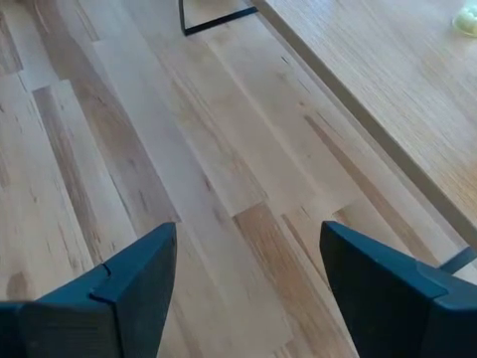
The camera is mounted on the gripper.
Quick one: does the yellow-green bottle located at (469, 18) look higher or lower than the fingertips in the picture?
higher
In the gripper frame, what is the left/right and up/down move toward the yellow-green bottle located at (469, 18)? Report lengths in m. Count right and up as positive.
0.160, 0.083
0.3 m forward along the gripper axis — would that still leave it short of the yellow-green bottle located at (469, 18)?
nope
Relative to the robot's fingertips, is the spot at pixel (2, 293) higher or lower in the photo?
lower
